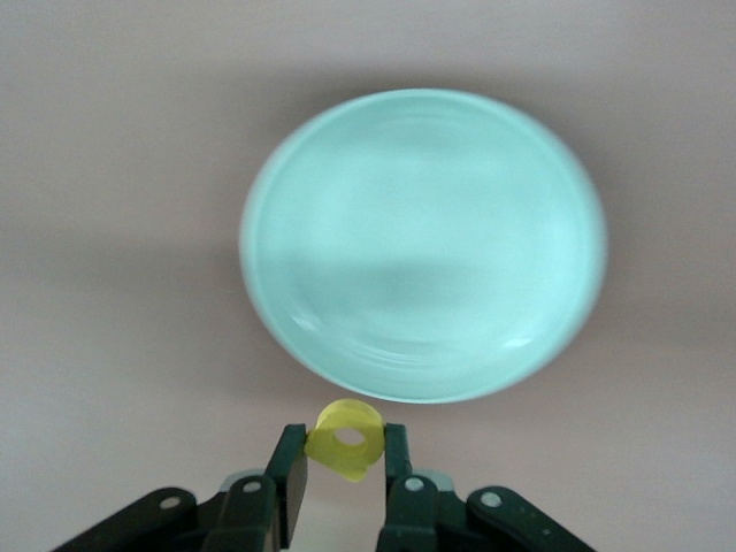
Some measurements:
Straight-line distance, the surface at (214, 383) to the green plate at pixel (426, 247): 0.200 meters.
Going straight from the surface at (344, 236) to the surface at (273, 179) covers 0.055 meters.
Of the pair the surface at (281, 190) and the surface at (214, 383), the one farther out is the surface at (214, 383).
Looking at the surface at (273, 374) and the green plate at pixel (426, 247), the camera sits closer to the green plate at pixel (426, 247).
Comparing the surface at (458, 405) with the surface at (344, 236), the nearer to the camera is the surface at (344, 236).
